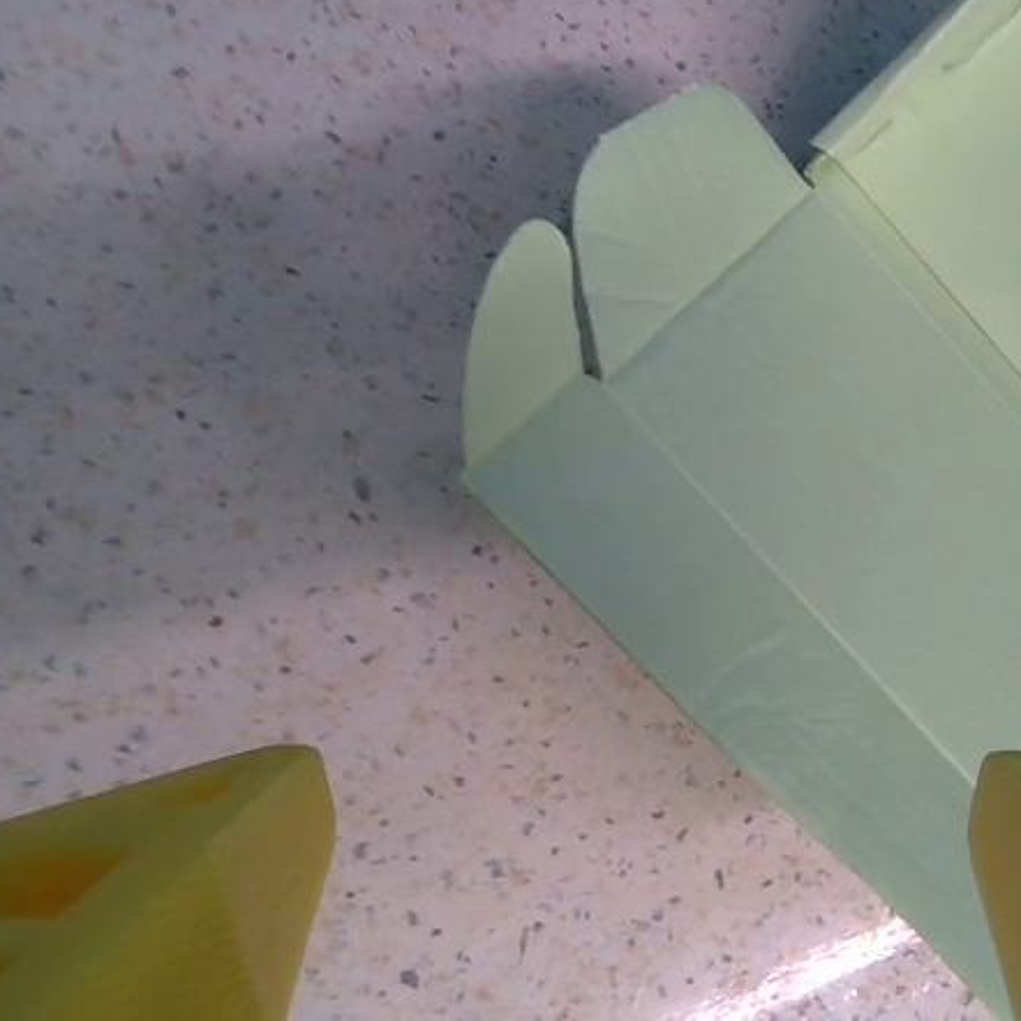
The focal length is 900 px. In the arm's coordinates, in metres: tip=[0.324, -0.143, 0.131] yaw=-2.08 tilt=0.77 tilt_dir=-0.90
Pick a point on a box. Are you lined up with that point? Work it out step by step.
Box: at (869, 513)
Where the gripper would land if lowered vertically: (468, 729)
Gap right in the picture ≈ 0.073 m
Gap up in the picture ≈ 0.045 m
Picture right, in the arm's axes = (cos(yaw), sin(yaw)) = (cos(-2.08), sin(-2.08)) = (-0.487, -0.873)
Picture up, in the arm's axes = (-sin(yaw), cos(yaw)) = (0.873, -0.487)
Move = gap right · picture right + gap up · picture up = 0.073 · (-0.487, -0.873) + 0.045 · (0.873, -0.487) = (0.004, -0.086) m
Goal = tip + move = (0.324, -0.143) + (0.004, -0.086) = (0.328, -0.229) m
Distance to move = √(0.004² + (-0.086)²) = 0.086 m
Lined up (within 0.02 m)? 0.086 ≥ 0.02, so no
